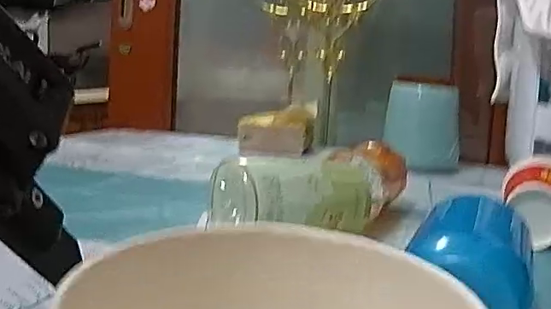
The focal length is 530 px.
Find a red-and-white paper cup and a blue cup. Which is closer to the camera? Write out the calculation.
Red-and-white paper cup: at (536, 189), depth ≈ 49.3 cm
Blue cup: at (422, 112), depth ≈ 87.1 cm
Comparison: 49.3 < 87.1
Answer: red-and-white paper cup
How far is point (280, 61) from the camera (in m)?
1.13
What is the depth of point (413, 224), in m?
0.54
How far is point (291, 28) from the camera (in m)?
1.11
